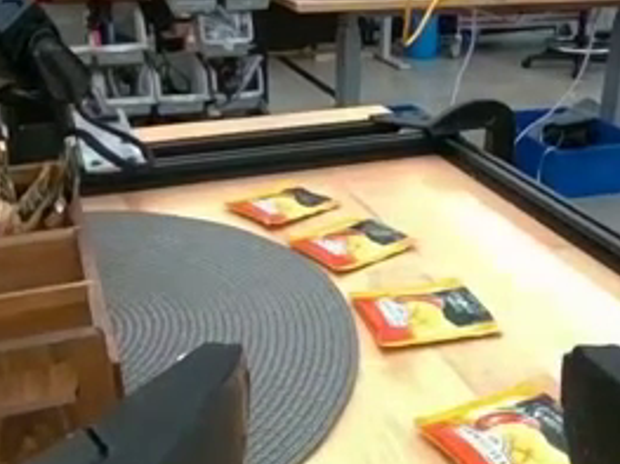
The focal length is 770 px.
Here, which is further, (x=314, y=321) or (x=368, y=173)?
(x=368, y=173)

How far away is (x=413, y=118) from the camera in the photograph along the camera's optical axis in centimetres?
77.7

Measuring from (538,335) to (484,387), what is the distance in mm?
65

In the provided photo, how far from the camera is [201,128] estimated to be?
31.17 inches

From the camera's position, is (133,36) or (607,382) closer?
(607,382)

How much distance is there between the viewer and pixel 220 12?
82.58 inches

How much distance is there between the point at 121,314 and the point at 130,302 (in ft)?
0.04

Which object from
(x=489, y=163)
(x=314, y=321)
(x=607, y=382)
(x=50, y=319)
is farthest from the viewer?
(x=489, y=163)

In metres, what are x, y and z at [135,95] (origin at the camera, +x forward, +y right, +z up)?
(2.200, -0.500, 0.392)

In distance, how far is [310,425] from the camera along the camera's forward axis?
1.225ft

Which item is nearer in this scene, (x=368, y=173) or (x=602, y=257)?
(x=602, y=257)

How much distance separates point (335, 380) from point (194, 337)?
9.1 centimetres

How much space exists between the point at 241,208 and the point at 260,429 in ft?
0.90

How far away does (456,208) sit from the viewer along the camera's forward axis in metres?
0.62

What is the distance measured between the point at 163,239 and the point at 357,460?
0.27 meters

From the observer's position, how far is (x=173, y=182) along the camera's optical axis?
0.67 metres

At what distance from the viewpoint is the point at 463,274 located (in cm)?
51.3

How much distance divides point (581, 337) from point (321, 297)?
0.16 m

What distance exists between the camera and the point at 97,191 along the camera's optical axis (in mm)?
658

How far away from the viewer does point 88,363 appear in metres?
0.34

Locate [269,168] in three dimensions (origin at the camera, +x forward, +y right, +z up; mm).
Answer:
(698, -36, 58)

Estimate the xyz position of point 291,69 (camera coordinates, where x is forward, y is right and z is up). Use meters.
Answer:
(3.715, -0.091, 0.791)

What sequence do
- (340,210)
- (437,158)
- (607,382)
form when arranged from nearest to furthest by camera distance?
(607,382)
(340,210)
(437,158)
